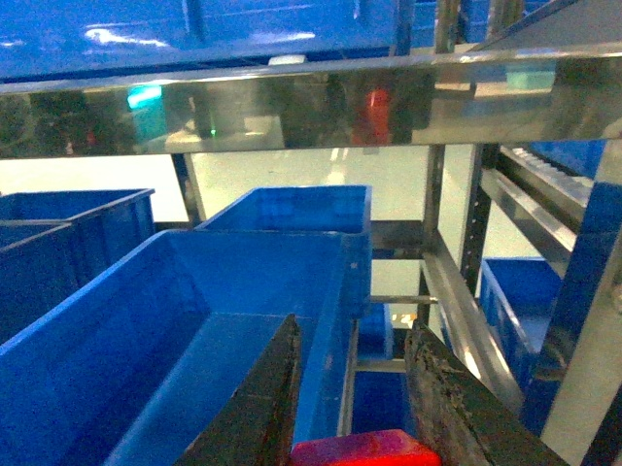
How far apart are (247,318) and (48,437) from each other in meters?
0.321

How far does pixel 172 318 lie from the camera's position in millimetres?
678

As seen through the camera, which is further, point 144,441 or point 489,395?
point 144,441

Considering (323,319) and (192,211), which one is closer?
(323,319)

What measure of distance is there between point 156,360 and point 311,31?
21.33 inches

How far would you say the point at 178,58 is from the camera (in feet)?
0.816

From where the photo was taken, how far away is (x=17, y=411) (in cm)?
39.3

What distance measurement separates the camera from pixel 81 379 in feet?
1.556

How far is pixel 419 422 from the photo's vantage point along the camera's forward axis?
0.292ft

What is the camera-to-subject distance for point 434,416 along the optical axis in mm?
81

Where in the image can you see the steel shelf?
(293, 107)

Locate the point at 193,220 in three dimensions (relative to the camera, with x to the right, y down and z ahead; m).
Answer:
(-0.343, -0.059, 1.088)

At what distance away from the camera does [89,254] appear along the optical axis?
895mm

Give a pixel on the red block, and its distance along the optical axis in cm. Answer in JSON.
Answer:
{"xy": [364, 449], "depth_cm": 7.6}

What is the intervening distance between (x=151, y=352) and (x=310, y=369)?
1.254ft

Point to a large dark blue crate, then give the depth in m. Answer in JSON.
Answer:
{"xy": [175, 341], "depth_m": 0.642}

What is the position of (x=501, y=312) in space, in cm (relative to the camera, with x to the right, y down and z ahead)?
(49.5, 18.8, 103.8)

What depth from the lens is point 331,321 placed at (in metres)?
0.406

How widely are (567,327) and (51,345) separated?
498 millimetres

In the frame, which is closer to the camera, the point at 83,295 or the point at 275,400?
the point at 275,400
